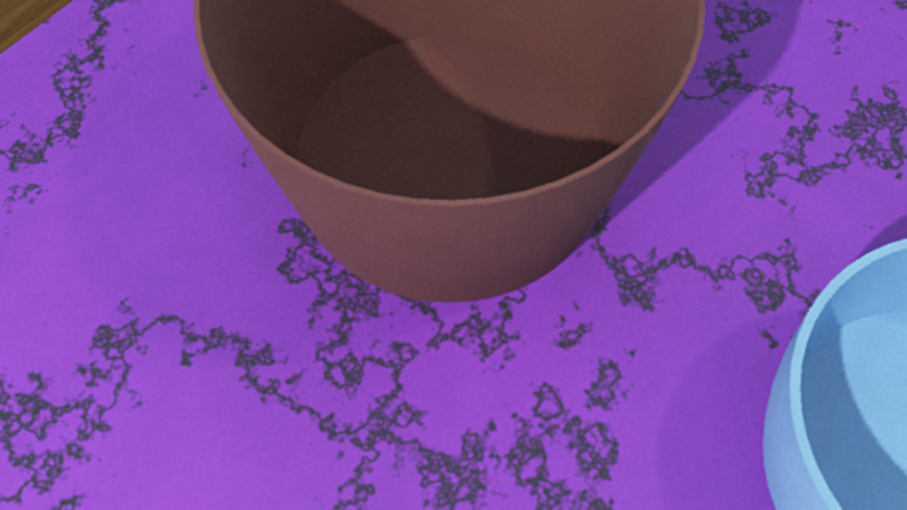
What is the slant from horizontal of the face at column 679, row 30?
81 deg
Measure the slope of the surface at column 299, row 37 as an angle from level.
79 deg
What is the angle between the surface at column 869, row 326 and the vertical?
89 deg
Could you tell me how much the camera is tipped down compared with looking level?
62 deg
